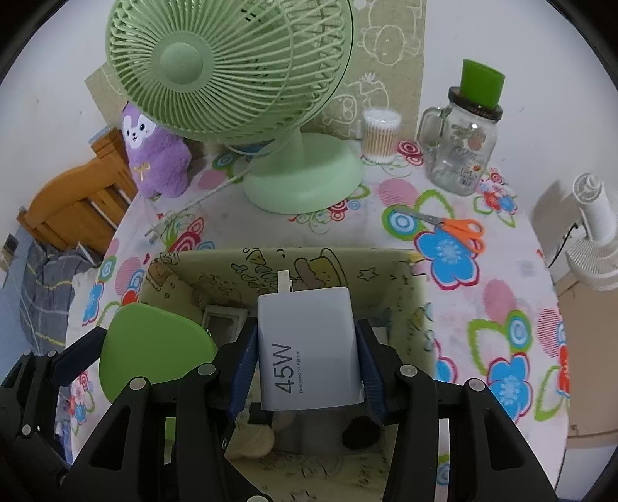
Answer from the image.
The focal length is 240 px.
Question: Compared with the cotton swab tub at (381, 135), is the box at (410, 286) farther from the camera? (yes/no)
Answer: no

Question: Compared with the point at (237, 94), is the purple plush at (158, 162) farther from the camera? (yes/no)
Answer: yes

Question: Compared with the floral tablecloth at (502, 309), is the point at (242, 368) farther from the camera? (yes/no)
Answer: no

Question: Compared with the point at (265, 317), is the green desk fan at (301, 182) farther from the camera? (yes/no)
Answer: yes

